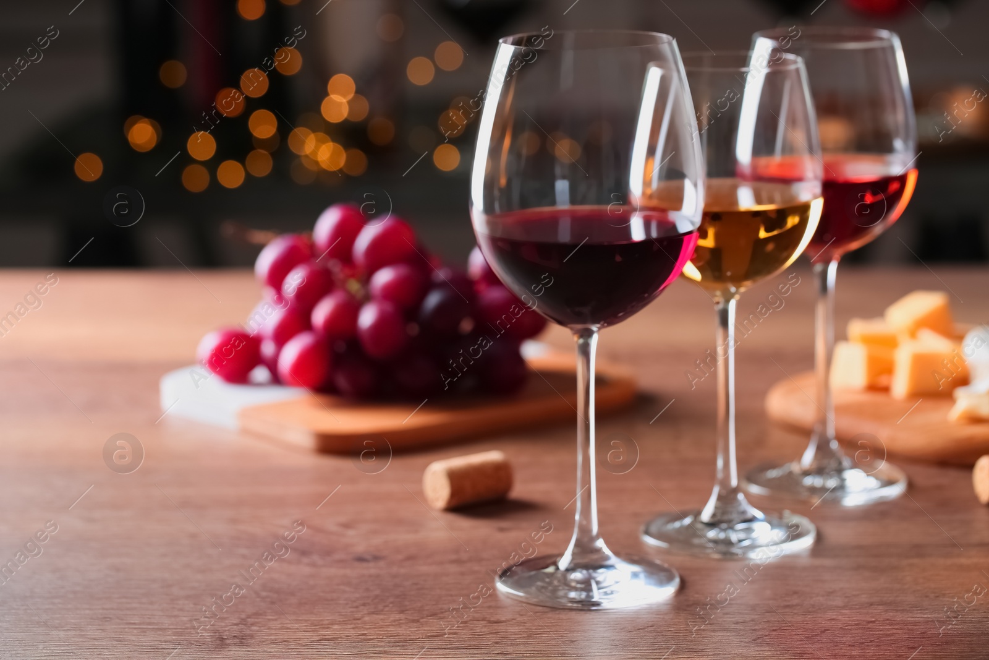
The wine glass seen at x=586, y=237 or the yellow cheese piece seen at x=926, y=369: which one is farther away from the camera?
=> the yellow cheese piece
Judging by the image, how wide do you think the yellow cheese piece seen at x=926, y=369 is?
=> 3.7 centimeters
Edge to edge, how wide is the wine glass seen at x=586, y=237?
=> 8.3 centimeters
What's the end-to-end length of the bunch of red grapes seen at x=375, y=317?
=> 17.8 centimeters
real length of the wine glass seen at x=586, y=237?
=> 21.9 centimeters
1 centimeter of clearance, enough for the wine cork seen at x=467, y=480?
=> no
